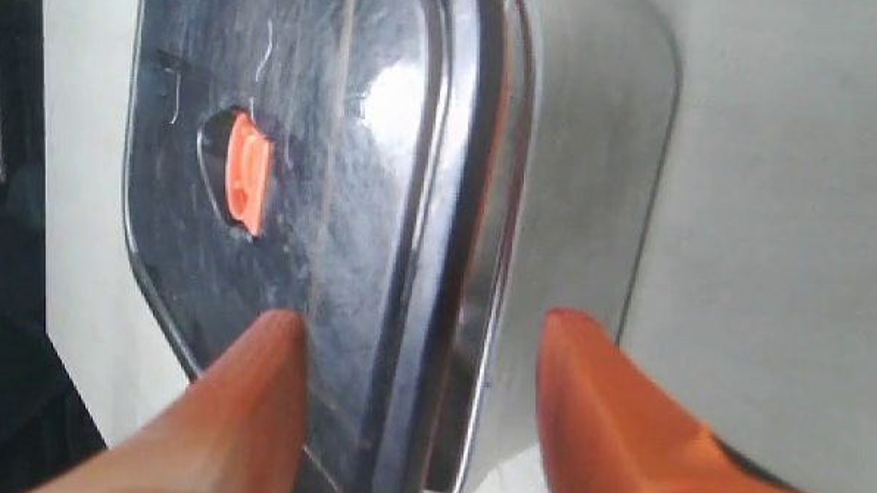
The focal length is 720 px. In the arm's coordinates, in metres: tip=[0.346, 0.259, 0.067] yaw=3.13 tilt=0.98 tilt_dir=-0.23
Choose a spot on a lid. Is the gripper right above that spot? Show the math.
Lid: at (317, 143)
Going straight down, the gripper lands at: (497, 343)
Gap right in the picture: about -0.046 m
Gap up in the picture: about 0.030 m
Picture right, in the arm's axes = (cos(yaw), sin(yaw)) = (cos(3.13), sin(3.13)) = (-1.000, 0.012)
Picture up, in the arm's axes = (-sin(yaw), cos(yaw)) = (-0.012, -1.000)
Move = gap right * picture right + gap up * picture up = -0.046 * (-1.000, 0.012) + 0.030 * (-0.012, -1.000) = (0.046, -0.031) m
New position = tip + move = (0.346, 0.259) + (0.046, -0.031) = (0.392, 0.228) m
Length of the move = sqrt(0.046^2 + (-0.031)^2) = 0.055 m
Lined up (within 0.02 m)? 0.055 >= 0.02, so no
